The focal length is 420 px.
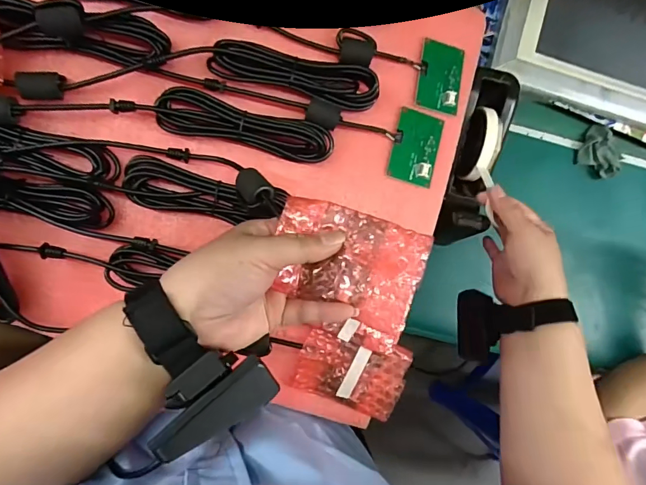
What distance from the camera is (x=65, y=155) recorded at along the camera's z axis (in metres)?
0.362

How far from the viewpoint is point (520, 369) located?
0.373 metres

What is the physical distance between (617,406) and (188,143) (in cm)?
66.9

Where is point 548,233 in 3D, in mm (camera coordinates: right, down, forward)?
(221, -9, 410)

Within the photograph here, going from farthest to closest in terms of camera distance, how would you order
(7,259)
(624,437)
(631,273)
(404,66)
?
(631,273) > (624,437) > (404,66) > (7,259)

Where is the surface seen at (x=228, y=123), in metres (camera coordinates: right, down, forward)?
(-0.082, -0.103, 0.363)

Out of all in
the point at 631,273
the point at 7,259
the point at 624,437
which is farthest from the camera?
the point at 631,273

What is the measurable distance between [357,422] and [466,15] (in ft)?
1.371

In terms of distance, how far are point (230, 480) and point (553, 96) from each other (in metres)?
0.594

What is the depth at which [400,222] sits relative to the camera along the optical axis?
0.396 m

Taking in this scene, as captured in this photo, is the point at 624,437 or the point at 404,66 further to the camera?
the point at 624,437

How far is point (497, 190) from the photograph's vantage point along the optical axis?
430 millimetres

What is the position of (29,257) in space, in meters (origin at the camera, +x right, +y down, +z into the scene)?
(-0.253, 0.013, 0.362)

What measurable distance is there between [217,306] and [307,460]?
0.322ft

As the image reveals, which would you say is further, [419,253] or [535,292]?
[535,292]

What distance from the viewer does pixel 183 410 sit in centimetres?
21.8

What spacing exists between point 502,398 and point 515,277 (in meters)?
0.112

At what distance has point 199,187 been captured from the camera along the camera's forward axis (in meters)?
0.356

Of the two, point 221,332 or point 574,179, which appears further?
point 574,179

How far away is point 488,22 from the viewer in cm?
56.5

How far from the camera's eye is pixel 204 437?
0.732 ft

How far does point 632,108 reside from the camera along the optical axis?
0.559 m

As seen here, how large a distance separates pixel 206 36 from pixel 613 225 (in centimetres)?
58.5
